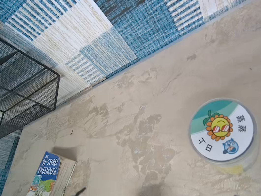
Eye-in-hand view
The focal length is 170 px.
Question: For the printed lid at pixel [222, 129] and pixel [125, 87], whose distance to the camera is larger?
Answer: pixel [125, 87]

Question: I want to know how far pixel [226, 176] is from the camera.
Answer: roughly 0.233m

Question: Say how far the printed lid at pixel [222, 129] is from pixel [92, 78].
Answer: roughly 0.484m

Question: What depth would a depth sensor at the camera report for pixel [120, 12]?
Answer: roughly 0.436m

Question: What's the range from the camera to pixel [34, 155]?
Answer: roughly 0.609m

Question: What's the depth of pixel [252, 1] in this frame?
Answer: roughly 0.355m

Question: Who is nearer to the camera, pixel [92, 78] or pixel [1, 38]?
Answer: pixel [1, 38]

